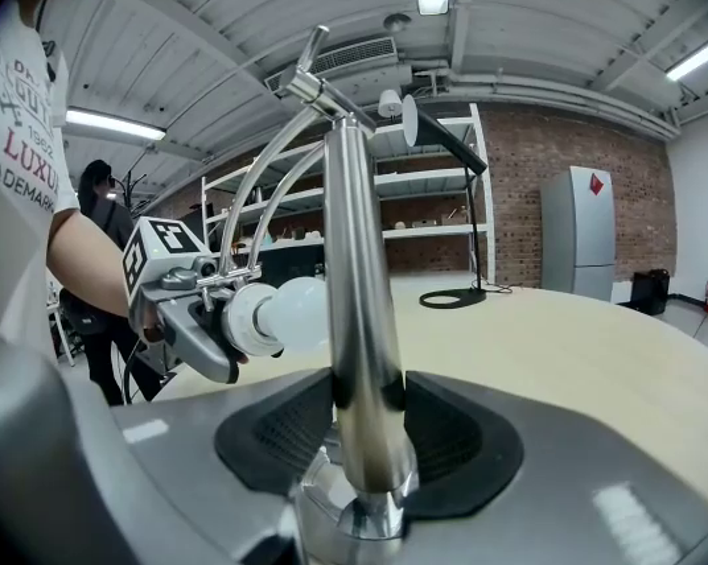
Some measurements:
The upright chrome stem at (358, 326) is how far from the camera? 91 millimetres
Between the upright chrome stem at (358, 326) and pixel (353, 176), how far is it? 72 millimetres
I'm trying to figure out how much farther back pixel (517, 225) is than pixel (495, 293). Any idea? 1018 millimetres
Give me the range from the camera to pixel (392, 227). 1975 millimetres
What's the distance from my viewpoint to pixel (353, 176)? 90 millimetres
